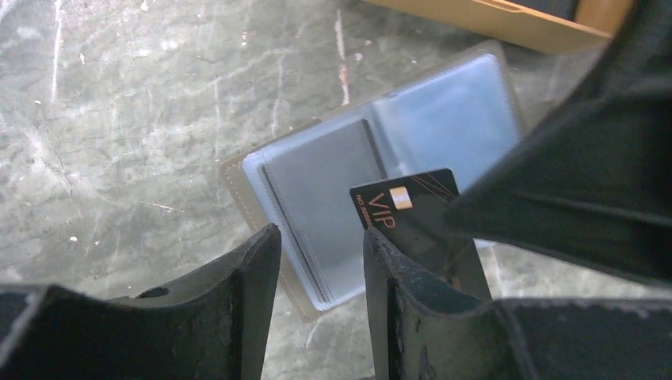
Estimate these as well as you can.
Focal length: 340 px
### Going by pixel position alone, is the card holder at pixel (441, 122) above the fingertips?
yes

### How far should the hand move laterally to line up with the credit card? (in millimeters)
right by 38 mm

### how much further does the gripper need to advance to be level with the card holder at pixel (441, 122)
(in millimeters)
63 mm

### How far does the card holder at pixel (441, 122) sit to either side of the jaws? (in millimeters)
right by 62 mm

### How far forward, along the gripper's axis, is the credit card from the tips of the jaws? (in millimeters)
20 mm

